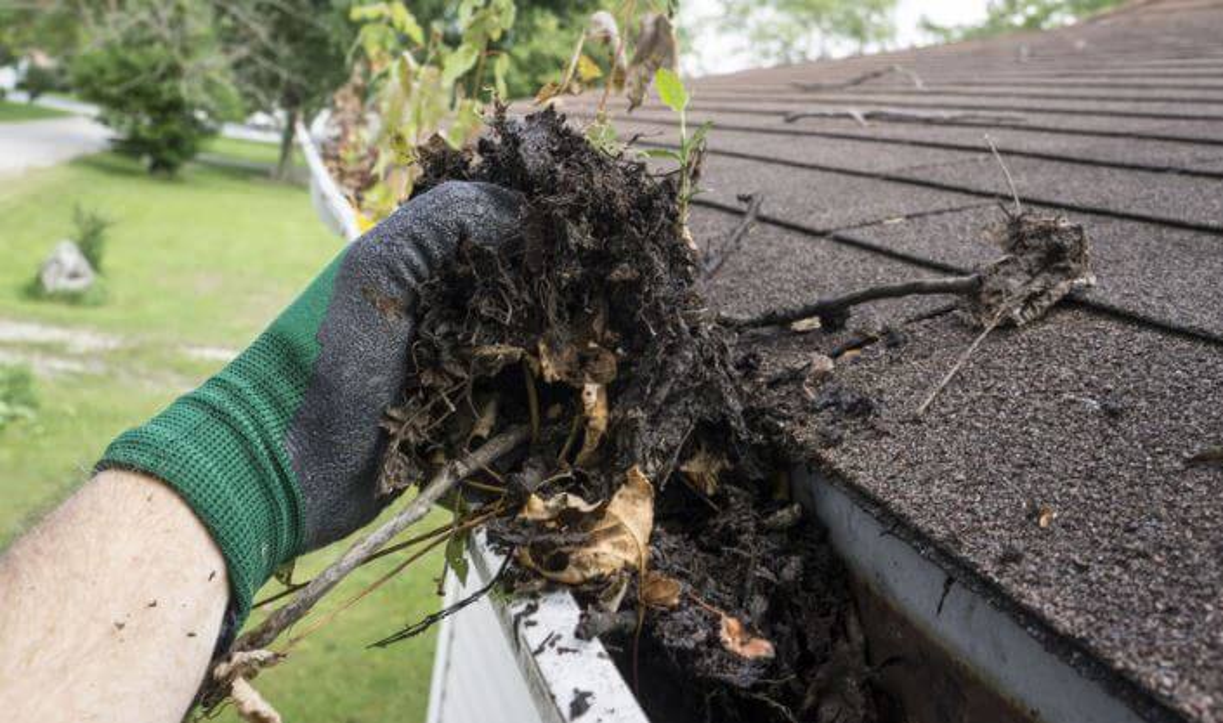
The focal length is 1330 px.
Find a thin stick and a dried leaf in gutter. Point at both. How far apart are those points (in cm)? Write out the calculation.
Thin stick: at (382, 538), depth ≈ 55.4 cm
Dried leaf in gutter: at (608, 538), depth ≈ 52.6 cm
Difference across the image ≈ 9.4 cm
Depth difference = 55.4 − 52.6 = 2.8 cm
Straight-line distance = √(difference across the image² + depth difference²) = √(9.4² + 2.8²) = 9.8 cm
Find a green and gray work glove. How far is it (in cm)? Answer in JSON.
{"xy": [311, 394], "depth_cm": 56.9}
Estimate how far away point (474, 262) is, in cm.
58.0
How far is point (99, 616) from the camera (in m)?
0.510
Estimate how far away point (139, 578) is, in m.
0.517
